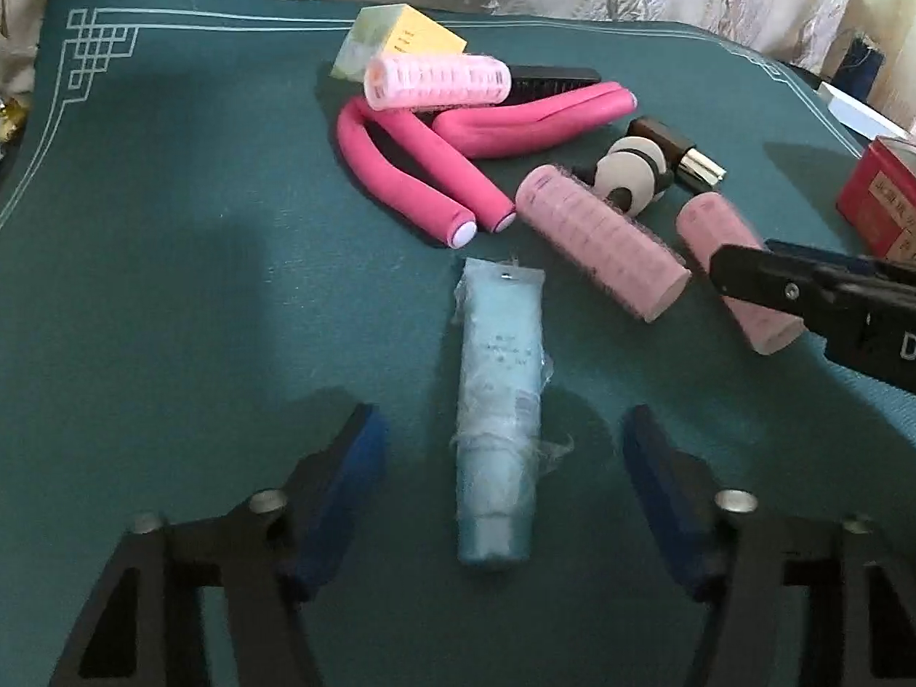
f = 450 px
Edge to edge, the big pink curler @ (643, 274) spans 2.4cm.
The range from the camera to the big pink curler @ (643, 274) is 14.6cm.
